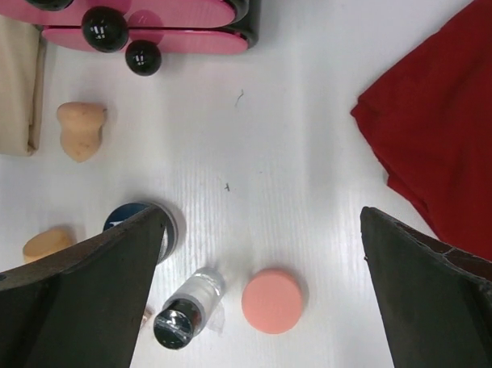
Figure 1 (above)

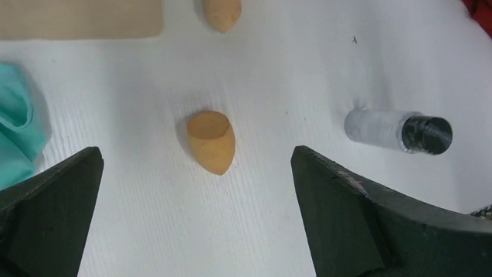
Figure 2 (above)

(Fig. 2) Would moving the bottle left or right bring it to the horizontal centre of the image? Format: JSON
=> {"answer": "left"}
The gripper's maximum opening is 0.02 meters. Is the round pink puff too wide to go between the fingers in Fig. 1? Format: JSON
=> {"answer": true}
